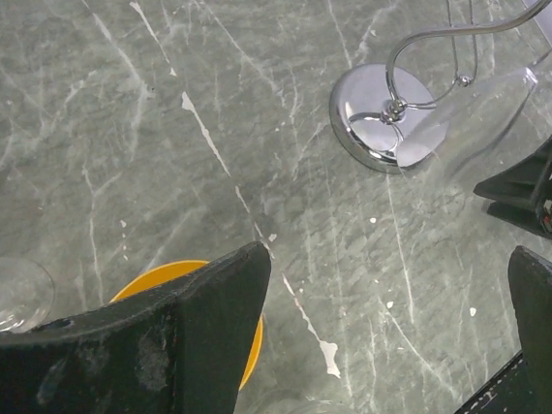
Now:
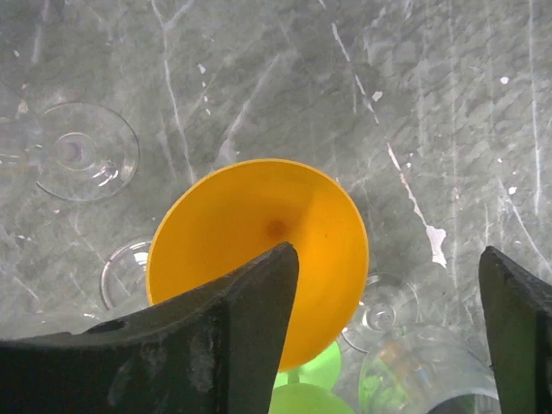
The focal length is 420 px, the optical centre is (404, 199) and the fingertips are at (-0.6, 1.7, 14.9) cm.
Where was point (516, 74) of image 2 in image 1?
[381, 215]
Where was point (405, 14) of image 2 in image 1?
[292, 177]
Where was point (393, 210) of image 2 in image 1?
[290, 330]
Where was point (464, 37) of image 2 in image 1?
[339, 191]
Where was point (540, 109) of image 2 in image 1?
[404, 239]
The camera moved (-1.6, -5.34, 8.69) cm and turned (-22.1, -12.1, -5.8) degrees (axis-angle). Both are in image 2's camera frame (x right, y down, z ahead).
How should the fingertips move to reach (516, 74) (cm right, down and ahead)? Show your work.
Same point in image 1: (381, 215)
Lens distortion: small
Corrected for the turn = (381, 215) rotated by (22.1, 12.1, 5.8) degrees = (480, 48)
Parallax in x = 480 - 516 = -36 px
Pixels from centre = 480 - 404 = 76 px
Depth = (focal length * move right - pixels from centre * move ahead) / parallax = (420 * (-1.6) - 76 * 8.69) / (-36) = (-672 - 660.44) / (-36) = -1332.44 / (-36) = 37.0 cm
Right of the camera = (x - centre x) * depth / focal length = (516 - 404) * 37.0 / 420 = 9.9 cm
Down from the camera = (y - centre y) * depth / focal length = (74 - 199) * 37.0 / 420 = -11.0 cm
From the fingertips = (right, down, depth) - fingertips = (9.9, -11.0, 37.0) - (-0.6, 1.7, 14.9) = (10.5, -12.7, 22.1) cm
Between the fingers? no
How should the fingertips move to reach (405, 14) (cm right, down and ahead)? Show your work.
Same point in image 1: (292, 177)
Lens distortion: small
Corrected for the turn = (292, 177) rotated by (22.1, 12.1, 5.8) degrees = (389, -2)
Parallax in x = 389 - 405 = -16 px
Pixels from centre = 389 - 404 = -15 px
Depth = (focal length * move right - pixels from centre * move ahead) / parallax = (420 * (-1.6) - (-15) * 8.69) / (-16) = (-672 - (-130.35)) / (-16) = -541.65 / (-16) = 33.9 cm
Right of the camera ~ 0.1 cm
Down from the camera ~ -15.1 cm
From the fingertips = (right, down, depth) - fingertips = (0.1, -15.1, 33.9) - (-0.6, 1.7, 14.9) = (0.7, -16.8, 19.0) cm
Between the fingers? no
